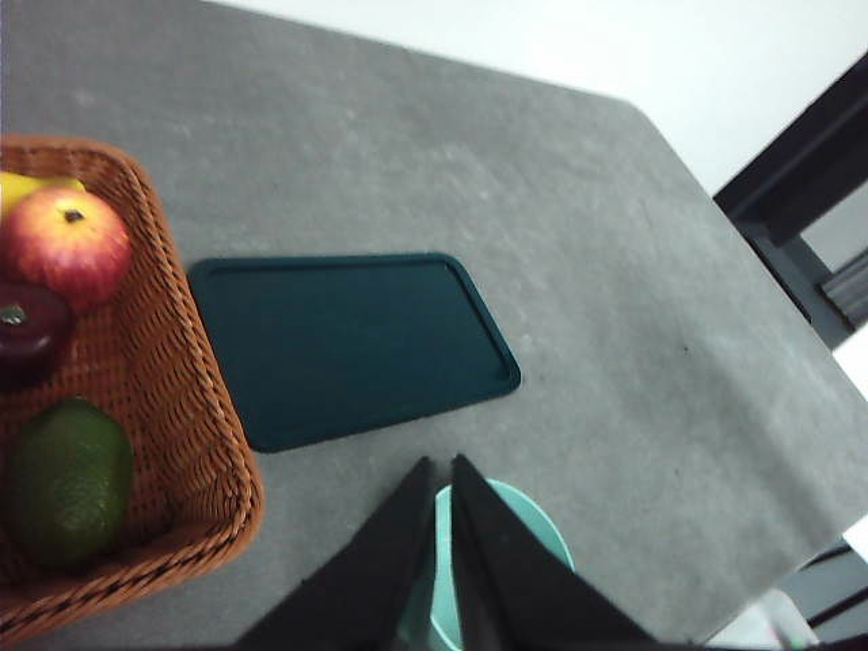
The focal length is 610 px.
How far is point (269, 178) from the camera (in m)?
0.560
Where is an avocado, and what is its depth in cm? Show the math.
Pixel: (67, 478)
Opposite edges: (55, 570), (77, 397)
Span in pixels = sqrt((77 - 55)**2 + (570 - 397)**2) = 174 px
Real span ~ 8.4 cm
Distance from the camera = focal length * real span / span in pixels = 610 * 8.4 / 174 = 29.4 cm
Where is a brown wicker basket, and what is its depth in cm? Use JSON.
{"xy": [205, 449], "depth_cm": 34.4}
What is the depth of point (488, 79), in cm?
90.8
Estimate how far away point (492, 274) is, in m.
0.641
